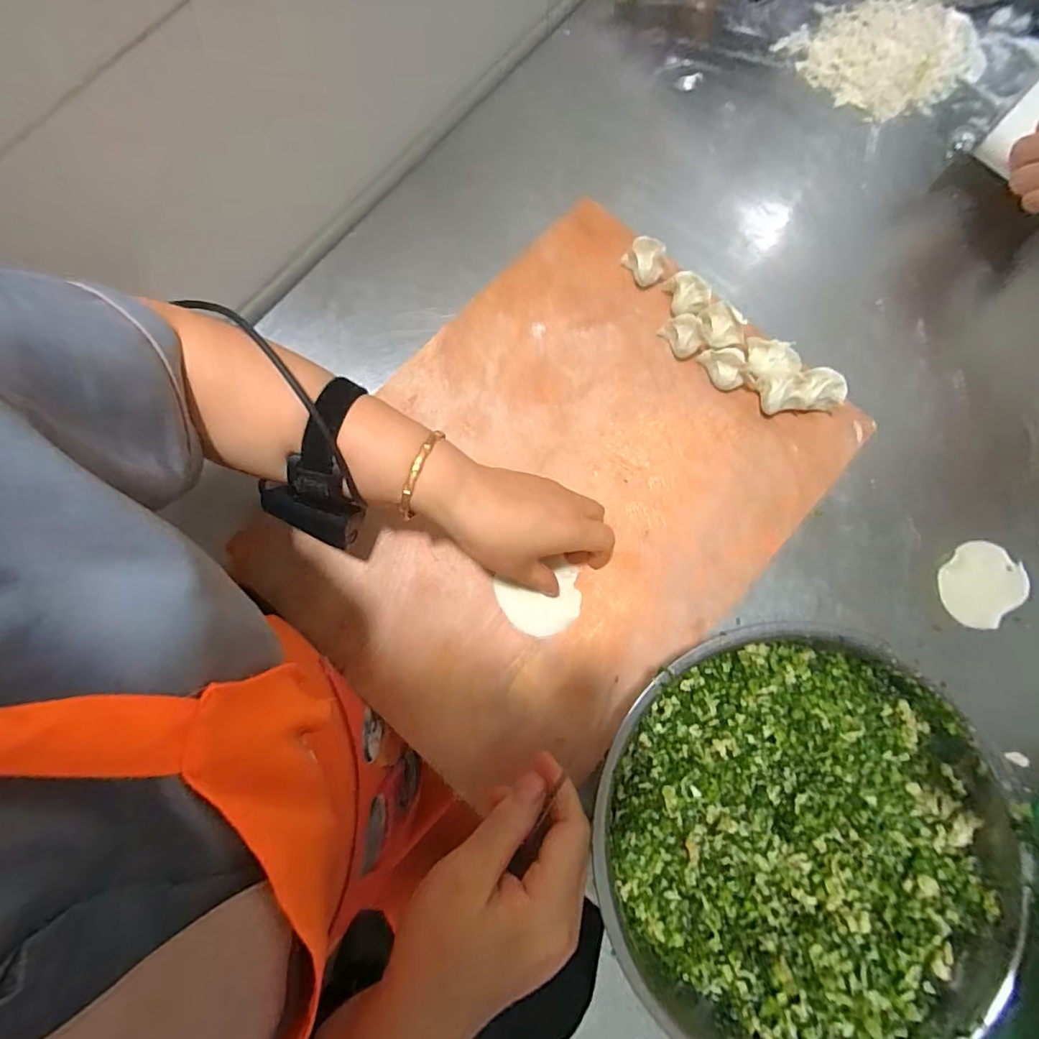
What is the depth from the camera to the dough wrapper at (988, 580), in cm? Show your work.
Opposite edges: (936, 585), (1030, 585)
Physical size parallel to the image plane ≈ 8.4 cm
Apparent size = 1030 − 936 = 94 px
Focal length ≈ 510 px
Depth = focal length × physical size ÷ apparent size = 510 × 8.4 ÷ 94 = 45.6 cm
